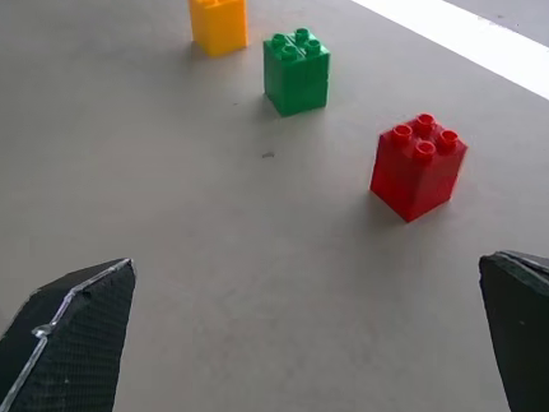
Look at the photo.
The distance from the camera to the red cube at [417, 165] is 9.2 in.
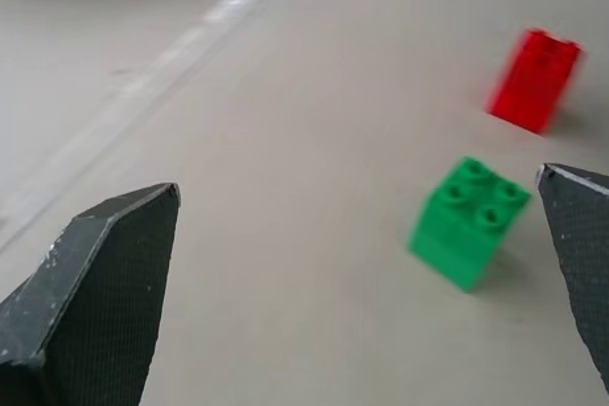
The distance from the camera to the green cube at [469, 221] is 7.5 in.
